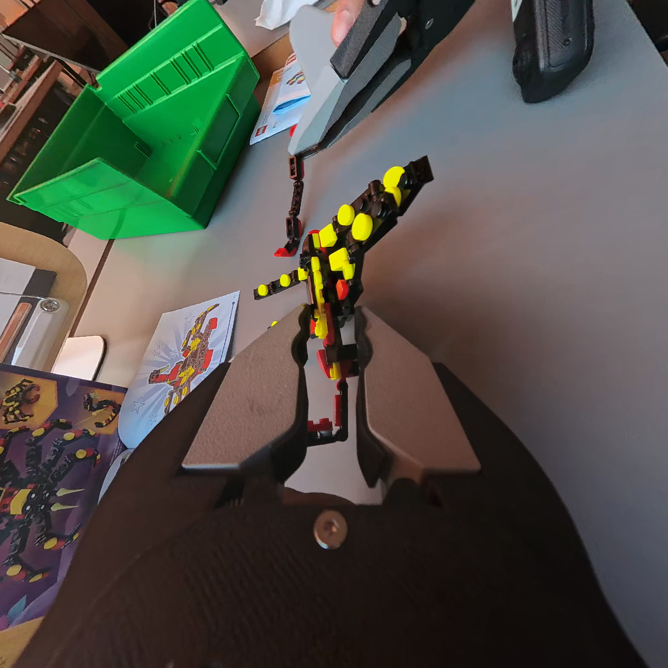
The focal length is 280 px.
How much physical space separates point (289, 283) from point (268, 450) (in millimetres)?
127

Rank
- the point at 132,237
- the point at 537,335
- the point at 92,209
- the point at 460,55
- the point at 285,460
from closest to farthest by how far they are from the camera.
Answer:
the point at 285,460, the point at 537,335, the point at 460,55, the point at 92,209, the point at 132,237

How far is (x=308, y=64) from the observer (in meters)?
0.185

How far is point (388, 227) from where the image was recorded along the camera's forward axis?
10.5cm

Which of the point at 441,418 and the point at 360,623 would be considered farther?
the point at 441,418

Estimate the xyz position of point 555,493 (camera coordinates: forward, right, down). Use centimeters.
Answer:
(5.9, 4.6, 3.3)

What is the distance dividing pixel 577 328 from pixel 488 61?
22.0 centimetres

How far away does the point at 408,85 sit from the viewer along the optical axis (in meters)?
0.245

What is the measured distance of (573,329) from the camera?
0.426 ft

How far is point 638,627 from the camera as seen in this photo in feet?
0.304

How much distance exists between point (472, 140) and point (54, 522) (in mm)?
386

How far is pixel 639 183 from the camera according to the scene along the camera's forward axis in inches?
5.47

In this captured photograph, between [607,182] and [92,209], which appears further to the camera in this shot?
[92,209]

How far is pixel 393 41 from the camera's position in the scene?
169mm

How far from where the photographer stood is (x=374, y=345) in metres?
0.102

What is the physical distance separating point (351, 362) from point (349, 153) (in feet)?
0.680

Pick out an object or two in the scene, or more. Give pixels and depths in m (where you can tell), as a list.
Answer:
- purple set box (43,470): 0.188 m
- booklet (285,101): 0.315 m
- chain (294,206)
- picture sheet (188,361): 0.237 m
- green bin (144,137): 0.465 m
- grey table (506,289): 0.149 m

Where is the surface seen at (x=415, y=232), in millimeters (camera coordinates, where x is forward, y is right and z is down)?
(188, 54, -68)
